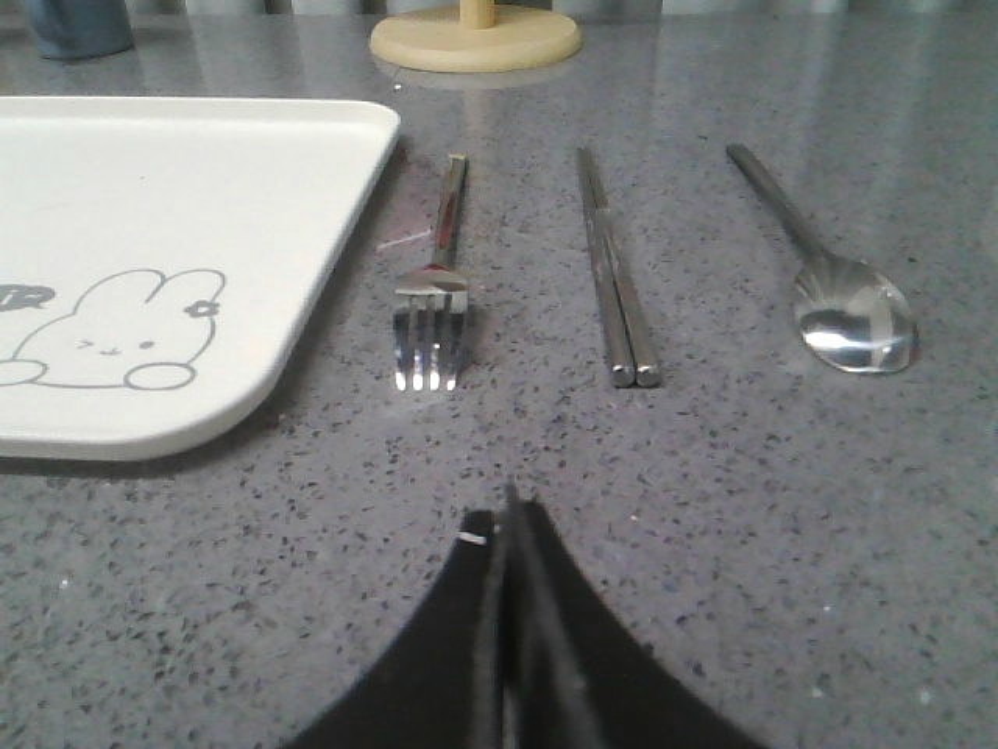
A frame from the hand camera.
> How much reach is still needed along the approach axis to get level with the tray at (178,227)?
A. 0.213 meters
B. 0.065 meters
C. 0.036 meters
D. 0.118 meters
A
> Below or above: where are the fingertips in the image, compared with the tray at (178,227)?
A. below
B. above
A
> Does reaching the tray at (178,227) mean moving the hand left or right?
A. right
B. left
B
